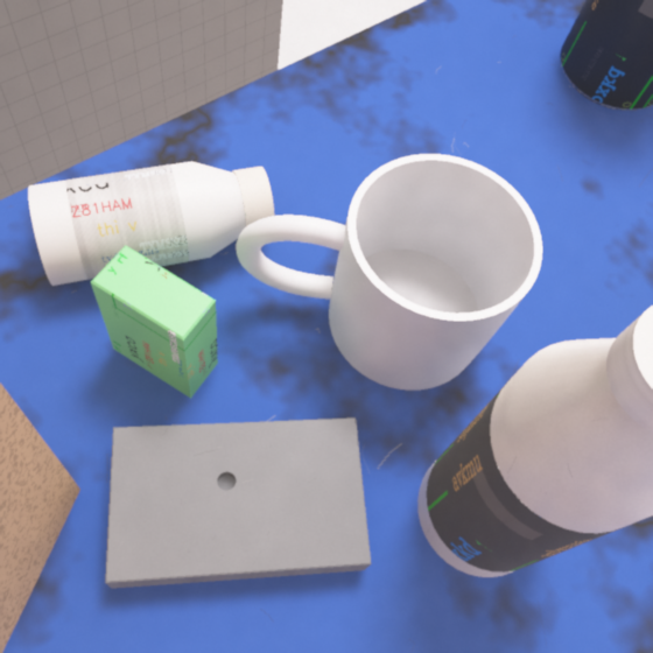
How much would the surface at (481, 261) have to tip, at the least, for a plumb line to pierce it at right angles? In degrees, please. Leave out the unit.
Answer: 88
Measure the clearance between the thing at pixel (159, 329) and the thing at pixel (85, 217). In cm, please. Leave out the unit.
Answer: 1.4
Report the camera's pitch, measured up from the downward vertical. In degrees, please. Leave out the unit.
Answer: 28
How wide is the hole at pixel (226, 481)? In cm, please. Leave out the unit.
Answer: 0.7
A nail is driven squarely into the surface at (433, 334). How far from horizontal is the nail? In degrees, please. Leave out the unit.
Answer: 0
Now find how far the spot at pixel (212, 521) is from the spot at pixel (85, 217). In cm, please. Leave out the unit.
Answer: 13.2
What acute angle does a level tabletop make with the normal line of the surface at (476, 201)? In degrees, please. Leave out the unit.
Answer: 0
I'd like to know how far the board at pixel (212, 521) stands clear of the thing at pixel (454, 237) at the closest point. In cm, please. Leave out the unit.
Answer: 2.5
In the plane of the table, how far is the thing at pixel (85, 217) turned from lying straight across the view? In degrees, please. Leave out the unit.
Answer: 16
